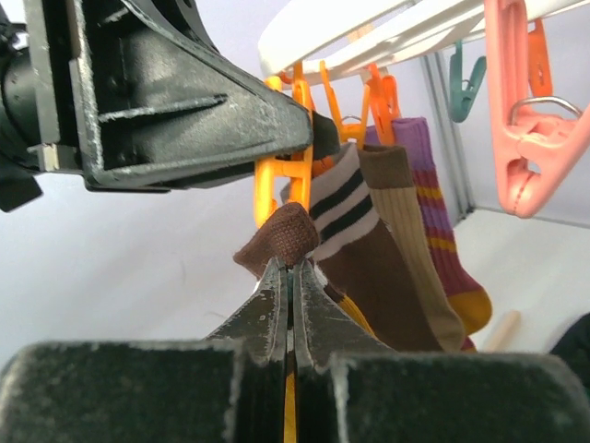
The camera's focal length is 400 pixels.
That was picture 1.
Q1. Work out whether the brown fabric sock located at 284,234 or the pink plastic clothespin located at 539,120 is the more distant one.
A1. brown fabric sock

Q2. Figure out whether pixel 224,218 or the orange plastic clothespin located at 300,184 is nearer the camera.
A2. orange plastic clothespin located at 300,184

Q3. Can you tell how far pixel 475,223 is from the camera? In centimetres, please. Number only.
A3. 83.4

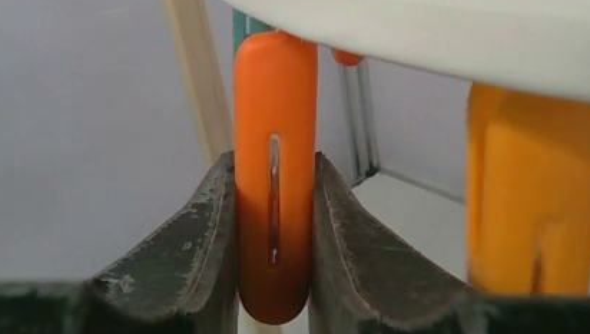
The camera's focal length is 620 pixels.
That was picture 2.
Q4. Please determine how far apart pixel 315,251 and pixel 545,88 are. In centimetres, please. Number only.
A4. 5.3

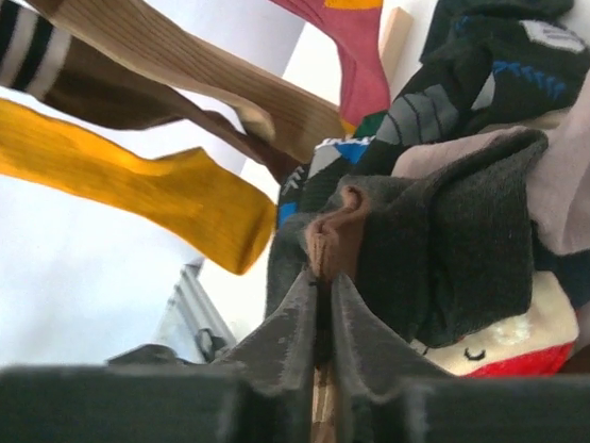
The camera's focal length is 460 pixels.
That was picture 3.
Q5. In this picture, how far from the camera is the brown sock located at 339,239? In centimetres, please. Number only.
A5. 14.0

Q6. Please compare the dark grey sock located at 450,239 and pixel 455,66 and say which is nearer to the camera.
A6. dark grey sock located at 450,239

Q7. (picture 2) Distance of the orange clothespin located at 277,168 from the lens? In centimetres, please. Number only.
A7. 11.3

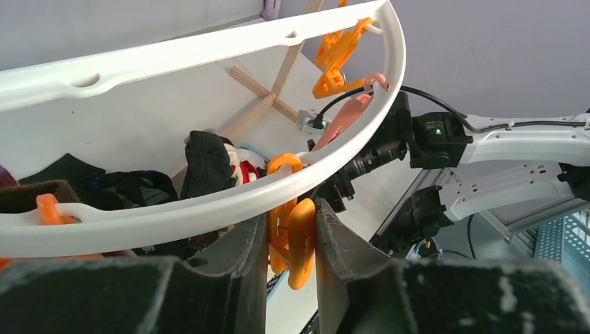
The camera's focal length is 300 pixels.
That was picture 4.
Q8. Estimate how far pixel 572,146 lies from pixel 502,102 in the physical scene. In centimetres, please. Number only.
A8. 37.0

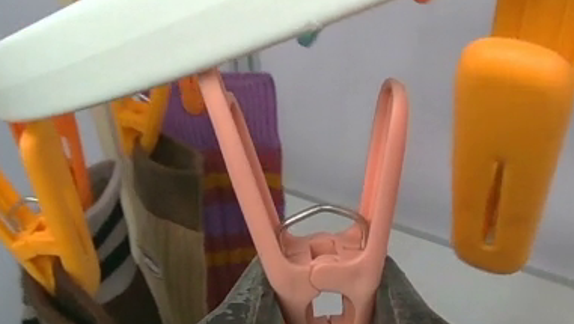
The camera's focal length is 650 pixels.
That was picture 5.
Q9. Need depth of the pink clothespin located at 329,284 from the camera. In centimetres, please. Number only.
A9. 11.8

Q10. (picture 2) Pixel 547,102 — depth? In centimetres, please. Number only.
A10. 8.0

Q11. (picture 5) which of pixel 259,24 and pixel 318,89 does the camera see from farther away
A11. pixel 318,89

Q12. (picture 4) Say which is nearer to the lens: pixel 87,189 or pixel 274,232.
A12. pixel 274,232

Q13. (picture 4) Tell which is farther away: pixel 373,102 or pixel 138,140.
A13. pixel 138,140

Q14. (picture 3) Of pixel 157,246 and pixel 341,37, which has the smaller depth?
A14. pixel 341,37

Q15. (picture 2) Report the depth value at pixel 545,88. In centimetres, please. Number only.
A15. 7.0

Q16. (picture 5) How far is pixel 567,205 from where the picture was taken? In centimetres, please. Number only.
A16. 68.7

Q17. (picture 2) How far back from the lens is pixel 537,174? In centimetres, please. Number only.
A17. 8.6

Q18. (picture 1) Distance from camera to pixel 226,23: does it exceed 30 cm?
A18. yes

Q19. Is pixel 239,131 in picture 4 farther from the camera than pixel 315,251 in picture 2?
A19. yes

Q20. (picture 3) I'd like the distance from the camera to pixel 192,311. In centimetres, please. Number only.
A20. 74.9

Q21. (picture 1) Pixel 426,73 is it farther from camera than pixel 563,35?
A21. yes

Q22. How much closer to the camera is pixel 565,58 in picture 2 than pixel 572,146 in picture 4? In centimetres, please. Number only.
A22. 33.7

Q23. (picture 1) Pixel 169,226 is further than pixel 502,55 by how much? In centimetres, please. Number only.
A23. 50.9

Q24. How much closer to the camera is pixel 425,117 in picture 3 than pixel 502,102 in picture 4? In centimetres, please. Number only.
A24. 45.1

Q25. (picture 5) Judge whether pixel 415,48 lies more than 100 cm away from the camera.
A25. no

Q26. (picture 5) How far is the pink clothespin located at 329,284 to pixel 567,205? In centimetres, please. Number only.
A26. 64.3

